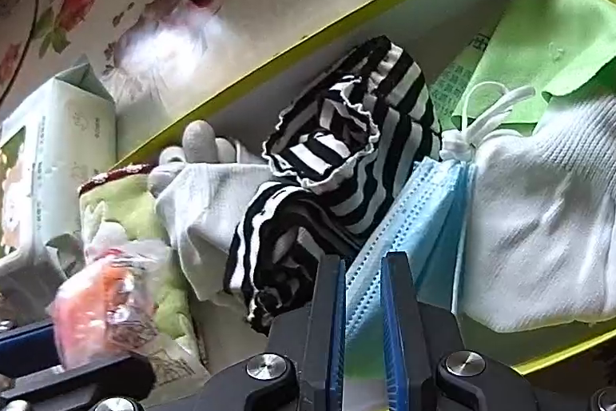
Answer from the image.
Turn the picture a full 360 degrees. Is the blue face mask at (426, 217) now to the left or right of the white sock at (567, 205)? left
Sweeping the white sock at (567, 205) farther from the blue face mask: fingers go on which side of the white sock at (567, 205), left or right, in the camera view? left
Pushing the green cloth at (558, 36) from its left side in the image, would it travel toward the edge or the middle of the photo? the edge
